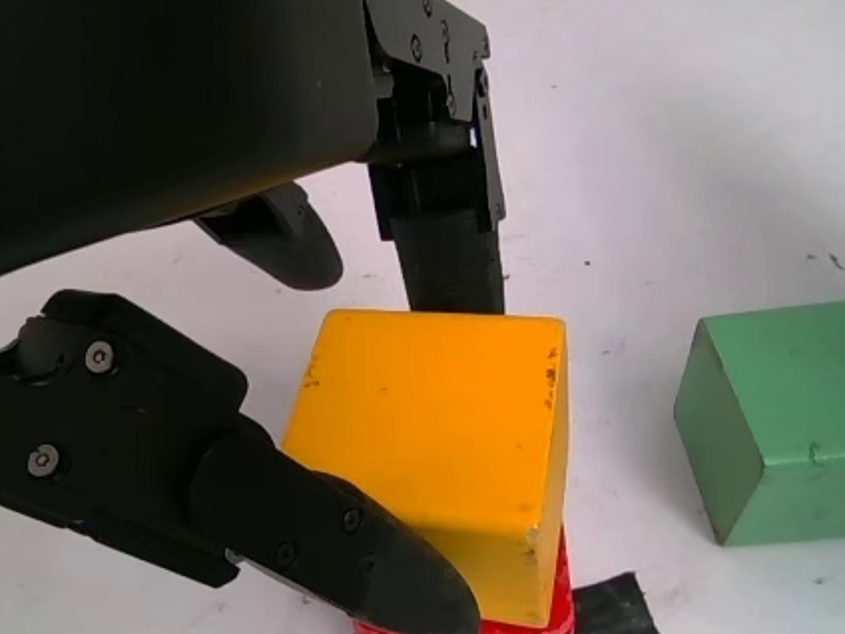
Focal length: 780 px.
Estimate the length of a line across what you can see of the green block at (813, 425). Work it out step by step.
Real size ≈ 6.4 cm
Edge pixels: (804, 308), (822, 536)
Size in pixels = √((822 - 804)² + (536 - 308)²) = 229 px
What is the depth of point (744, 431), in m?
0.201
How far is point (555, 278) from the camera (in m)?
0.298
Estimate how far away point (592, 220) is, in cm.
31.3
